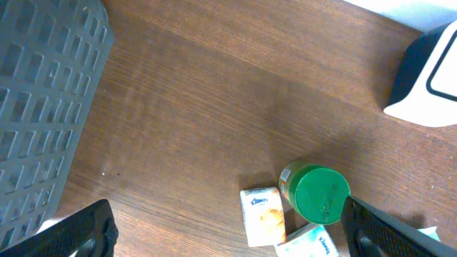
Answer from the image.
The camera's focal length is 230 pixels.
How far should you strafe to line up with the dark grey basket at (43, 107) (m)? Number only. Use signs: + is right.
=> -0.189
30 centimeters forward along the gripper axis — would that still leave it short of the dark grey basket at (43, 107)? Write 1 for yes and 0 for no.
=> 0
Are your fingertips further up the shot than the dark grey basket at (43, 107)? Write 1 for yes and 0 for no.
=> 0
